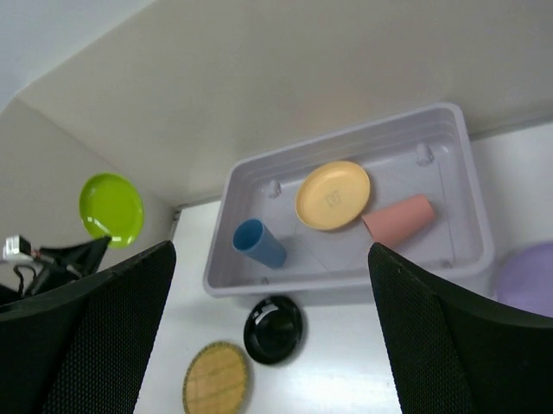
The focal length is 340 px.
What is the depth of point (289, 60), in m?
0.68
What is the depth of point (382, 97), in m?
0.73
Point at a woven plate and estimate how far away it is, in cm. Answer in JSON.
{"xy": [216, 379], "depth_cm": 76.0}
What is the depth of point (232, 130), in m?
0.86
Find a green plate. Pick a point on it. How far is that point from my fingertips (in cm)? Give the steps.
Where the fingertips would meet: at (270, 248), depth ≈ 14.9 cm
Green plate: at (110, 203), depth ≈ 68.1 cm
Ahead = object depth − fingertip depth = 68.1 − 14.9 = 53.2 cm
Right of the fingertips ≈ -34.6 cm
Down from the fingertips ≈ -2.2 cm
Total distance = √(ahead² + right² + down²) = √(53.2² + (-34.6)² + (-2.2)²) = 63.5 cm
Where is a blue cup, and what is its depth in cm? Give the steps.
Pixel: (246, 245)
Edges: (236, 229), (286, 255)
Apparent size = √((286 − 236)² + (255 − 229)²) = 56 px
Actual size ≈ 14.0 cm
Depth = focal length × actual size / apparent size = 340 × 14.0 / 56 = 85.0 cm
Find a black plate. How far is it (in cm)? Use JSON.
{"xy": [273, 329], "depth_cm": 75.4}
